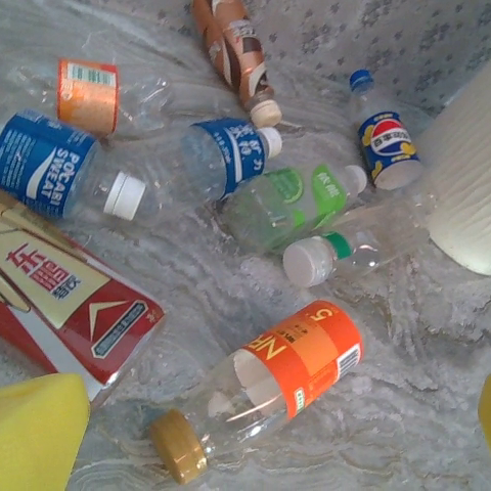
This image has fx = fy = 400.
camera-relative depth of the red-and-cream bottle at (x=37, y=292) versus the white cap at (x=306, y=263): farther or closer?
Closer
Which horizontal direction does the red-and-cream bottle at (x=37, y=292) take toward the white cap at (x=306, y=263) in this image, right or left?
Right
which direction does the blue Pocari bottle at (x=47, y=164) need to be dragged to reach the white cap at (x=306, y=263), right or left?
Right
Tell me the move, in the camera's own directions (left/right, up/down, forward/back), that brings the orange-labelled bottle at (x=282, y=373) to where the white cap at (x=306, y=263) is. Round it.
2 centimetres right, then 7 centimetres up, then 8 centimetres forward
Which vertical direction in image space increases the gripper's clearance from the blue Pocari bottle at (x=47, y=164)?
Down
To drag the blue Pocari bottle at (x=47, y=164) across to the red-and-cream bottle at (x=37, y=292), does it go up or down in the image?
Down
